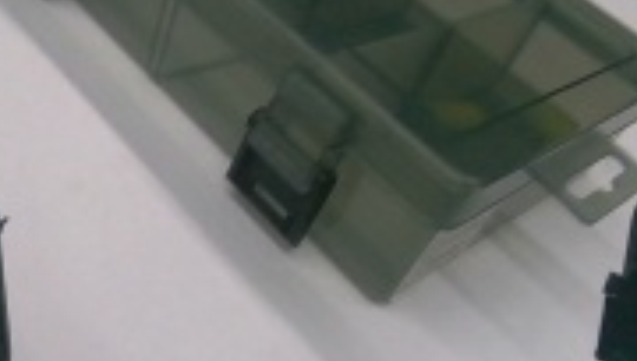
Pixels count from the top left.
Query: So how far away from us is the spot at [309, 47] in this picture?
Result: It's 0.183 metres away.
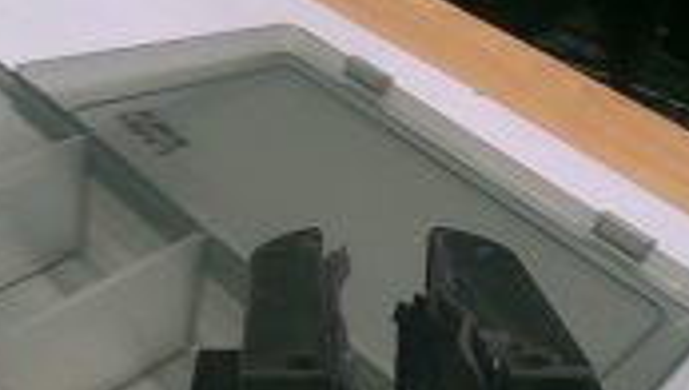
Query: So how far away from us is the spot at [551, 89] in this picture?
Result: It's 0.430 metres away.
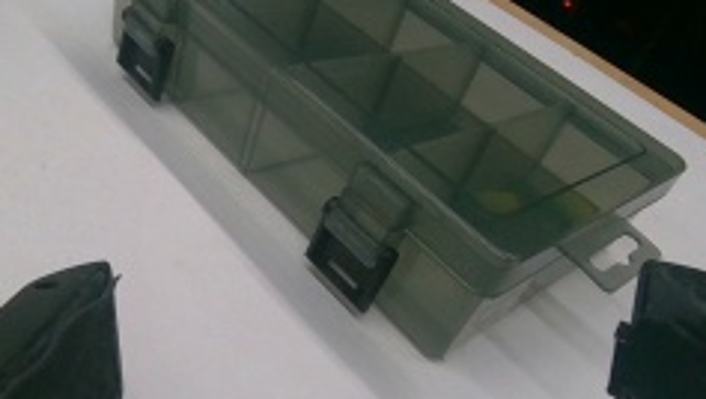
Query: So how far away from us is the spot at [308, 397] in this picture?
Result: It's 0.168 metres away.
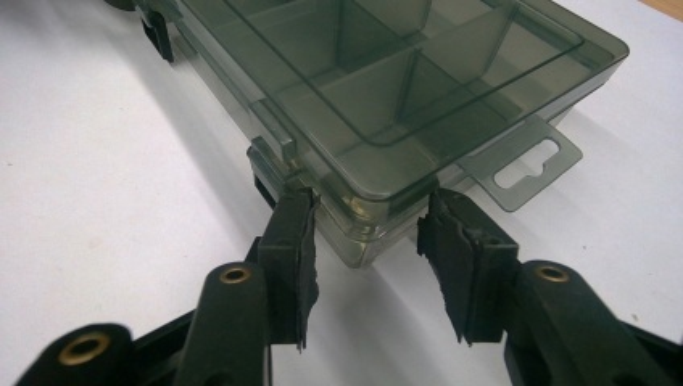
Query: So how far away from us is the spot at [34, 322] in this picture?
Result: It's 0.111 metres away.
